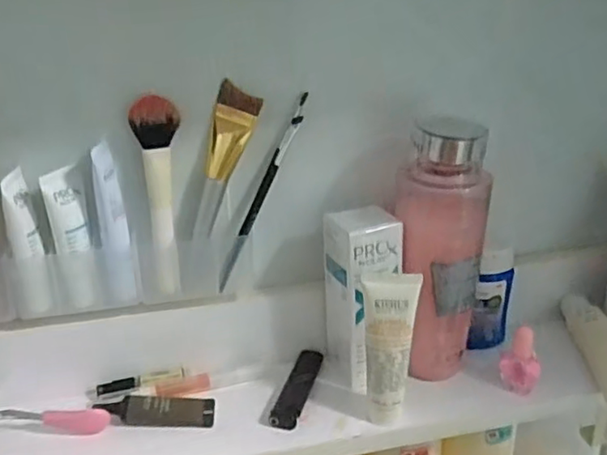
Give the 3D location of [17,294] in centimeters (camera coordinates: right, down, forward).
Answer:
(-18.6, 4.3, 40.1)

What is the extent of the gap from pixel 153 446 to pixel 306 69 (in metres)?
0.30

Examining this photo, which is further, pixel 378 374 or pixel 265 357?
pixel 265 357

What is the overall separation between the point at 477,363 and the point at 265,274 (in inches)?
6.89

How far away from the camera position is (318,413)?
16.53 inches

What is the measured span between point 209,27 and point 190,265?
0.580 feet

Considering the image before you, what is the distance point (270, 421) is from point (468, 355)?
0.16m

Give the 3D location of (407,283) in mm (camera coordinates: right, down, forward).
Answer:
(64, 35, 379)

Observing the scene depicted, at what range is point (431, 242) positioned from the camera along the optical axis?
0.41 m

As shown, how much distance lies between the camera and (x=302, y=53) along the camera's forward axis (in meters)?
0.48

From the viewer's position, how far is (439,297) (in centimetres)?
42.1

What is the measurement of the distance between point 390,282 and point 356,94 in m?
0.20

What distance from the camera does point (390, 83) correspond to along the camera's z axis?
1.715ft

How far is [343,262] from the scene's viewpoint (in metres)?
0.42

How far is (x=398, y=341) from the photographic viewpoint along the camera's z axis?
0.39 meters

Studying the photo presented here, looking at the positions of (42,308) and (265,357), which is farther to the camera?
(265,357)

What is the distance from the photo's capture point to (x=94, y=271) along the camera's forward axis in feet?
1.35

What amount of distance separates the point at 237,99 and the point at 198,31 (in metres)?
0.08

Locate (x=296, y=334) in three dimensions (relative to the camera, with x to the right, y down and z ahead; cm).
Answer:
(-0.6, 8.3, 47.4)

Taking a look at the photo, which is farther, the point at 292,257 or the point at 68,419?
the point at 292,257

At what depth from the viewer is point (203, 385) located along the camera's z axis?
1.492ft
